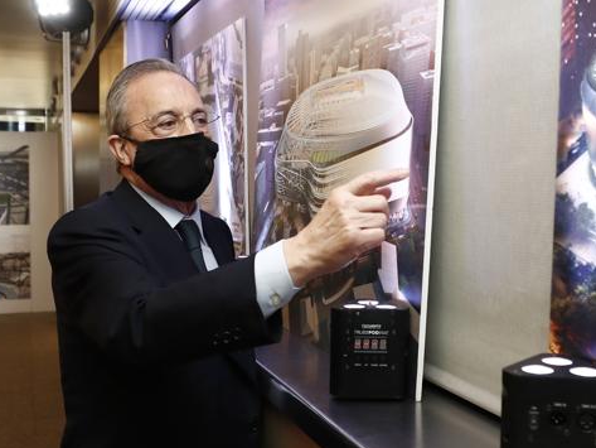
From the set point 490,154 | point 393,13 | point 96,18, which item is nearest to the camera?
point 490,154

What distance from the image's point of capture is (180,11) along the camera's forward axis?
164 inches

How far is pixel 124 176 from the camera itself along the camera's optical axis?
1.66m

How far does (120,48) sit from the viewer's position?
191 inches

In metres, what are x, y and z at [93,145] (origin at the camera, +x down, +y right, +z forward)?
(-1.07, -2.79, 10.01)

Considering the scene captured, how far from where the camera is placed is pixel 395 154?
5.47 feet

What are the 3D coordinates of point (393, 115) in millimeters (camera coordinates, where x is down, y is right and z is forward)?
(-239, 209, 1676)

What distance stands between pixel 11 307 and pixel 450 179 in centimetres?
952

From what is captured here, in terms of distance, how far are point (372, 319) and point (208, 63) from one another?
210 cm

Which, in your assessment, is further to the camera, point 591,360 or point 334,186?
point 334,186

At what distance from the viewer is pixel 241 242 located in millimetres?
2895

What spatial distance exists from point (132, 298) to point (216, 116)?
2.06 m

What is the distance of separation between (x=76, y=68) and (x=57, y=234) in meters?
7.50

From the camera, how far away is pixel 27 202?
10.00 meters

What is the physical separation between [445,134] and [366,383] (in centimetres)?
54

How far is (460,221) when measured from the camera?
152cm

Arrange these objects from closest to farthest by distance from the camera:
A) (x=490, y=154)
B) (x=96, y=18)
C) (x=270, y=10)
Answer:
(x=490, y=154) → (x=270, y=10) → (x=96, y=18)

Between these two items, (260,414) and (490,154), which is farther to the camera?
(260,414)

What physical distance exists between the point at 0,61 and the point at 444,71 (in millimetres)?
9300

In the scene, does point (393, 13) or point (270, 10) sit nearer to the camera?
point (393, 13)

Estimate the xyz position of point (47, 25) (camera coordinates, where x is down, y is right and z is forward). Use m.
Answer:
(-1.36, -1.72, 5.02)

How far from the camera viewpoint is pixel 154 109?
1613 mm

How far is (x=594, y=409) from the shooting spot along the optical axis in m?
1.00
